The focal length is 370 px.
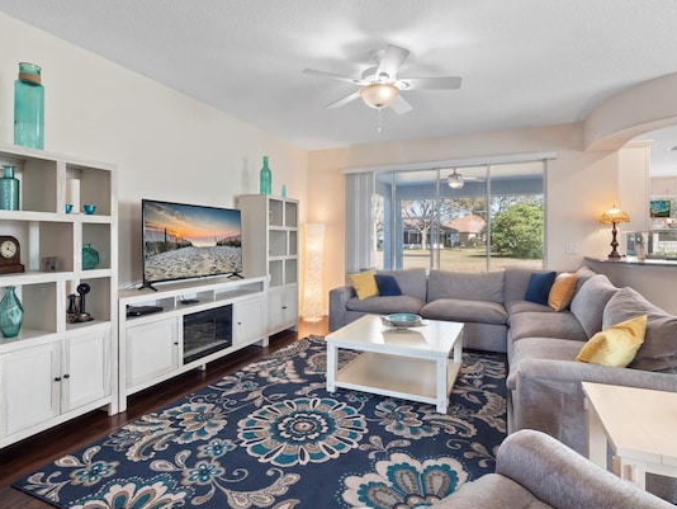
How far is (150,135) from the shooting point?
3394mm

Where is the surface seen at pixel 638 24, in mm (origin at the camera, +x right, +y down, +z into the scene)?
(1951, -1492, 2247)

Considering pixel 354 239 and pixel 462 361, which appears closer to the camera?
pixel 462 361

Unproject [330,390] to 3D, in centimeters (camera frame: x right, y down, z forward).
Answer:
(-6, 104, 289)

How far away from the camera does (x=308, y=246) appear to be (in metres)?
5.58

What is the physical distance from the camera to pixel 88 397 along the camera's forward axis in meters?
2.51

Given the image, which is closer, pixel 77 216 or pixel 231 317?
pixel 77 216

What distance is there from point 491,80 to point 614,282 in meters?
2.78

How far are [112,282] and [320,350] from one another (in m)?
2.03

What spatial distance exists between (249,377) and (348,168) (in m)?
3.46

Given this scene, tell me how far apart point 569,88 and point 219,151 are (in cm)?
361

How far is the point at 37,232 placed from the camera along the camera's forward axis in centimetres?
258

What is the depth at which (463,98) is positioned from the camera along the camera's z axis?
3.61m

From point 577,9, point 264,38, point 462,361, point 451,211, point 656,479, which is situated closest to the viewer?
point 656,479

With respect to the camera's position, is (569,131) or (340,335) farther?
(569,131)

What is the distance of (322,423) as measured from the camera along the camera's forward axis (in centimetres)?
245

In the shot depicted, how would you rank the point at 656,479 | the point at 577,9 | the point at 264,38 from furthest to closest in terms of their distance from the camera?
the point at 264,38 > the point at 577,9 > the point at 656,479

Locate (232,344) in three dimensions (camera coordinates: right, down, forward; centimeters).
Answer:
(-102, 87, 371)

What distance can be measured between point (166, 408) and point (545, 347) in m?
2.71

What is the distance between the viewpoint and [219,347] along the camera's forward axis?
3.58m

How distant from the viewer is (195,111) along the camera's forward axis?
12.6 ft

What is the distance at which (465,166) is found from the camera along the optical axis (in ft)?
16.4

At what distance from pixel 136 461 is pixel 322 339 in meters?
2.44
